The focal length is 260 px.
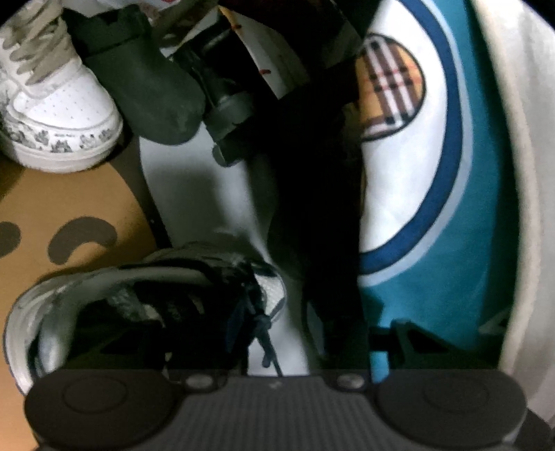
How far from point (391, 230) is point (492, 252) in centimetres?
6.6

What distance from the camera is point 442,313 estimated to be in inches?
4.61

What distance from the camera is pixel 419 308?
118mm

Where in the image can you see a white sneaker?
[58,115]

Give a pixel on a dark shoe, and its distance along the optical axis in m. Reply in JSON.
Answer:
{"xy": [152, 90], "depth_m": 0.194}

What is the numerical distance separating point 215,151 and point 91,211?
18.7 cm

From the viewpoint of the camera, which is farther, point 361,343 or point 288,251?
point 288,251

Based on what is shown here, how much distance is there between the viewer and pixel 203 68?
0.28m

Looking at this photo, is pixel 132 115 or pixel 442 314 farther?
pixel 132 115

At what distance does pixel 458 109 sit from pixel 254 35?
0.33 meters

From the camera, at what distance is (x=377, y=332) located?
0.09 meters

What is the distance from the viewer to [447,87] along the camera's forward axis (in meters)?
0.07

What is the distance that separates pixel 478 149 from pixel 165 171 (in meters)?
0.28

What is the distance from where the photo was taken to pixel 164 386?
0.05 metres

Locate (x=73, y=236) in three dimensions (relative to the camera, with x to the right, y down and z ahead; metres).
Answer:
(-0.171, -0.005, 0.168)

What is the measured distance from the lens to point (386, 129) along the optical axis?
0.281 ft

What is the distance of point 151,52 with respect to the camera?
0.18m

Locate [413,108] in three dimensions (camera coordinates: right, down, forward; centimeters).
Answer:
(5.5, -5.2, 7.9)

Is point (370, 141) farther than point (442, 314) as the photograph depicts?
No
